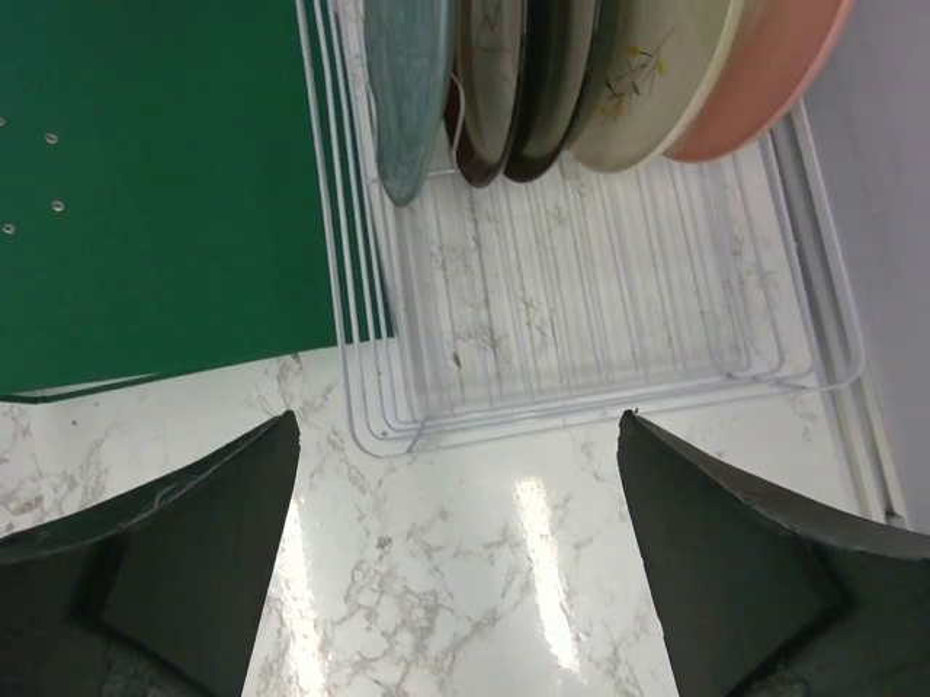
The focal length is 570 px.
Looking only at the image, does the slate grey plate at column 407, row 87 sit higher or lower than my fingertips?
The slate grey plate at column 407, row 87 is higher in the image.
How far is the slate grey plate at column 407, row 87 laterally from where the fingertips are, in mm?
Best guess: 30 mm to the left.
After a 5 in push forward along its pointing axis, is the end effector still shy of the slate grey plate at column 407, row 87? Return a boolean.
true
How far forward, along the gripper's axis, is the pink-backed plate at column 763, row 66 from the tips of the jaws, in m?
0.253 m more.
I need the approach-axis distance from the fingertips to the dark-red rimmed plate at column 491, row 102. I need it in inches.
It's 11.2 in.
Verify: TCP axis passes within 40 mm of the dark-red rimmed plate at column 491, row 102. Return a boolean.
false
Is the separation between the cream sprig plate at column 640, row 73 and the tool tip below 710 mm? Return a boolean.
true
